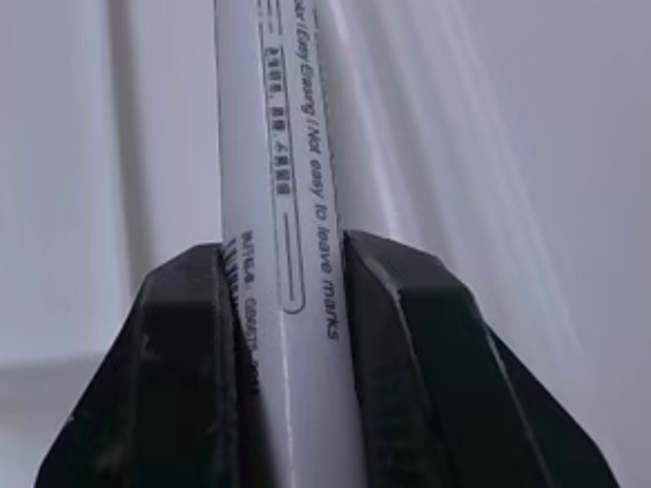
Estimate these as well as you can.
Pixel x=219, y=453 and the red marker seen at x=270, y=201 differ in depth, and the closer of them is pixel x=219, y=453.
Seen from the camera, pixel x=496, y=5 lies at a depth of 147 mm.
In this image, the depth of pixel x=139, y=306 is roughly 77 mm.
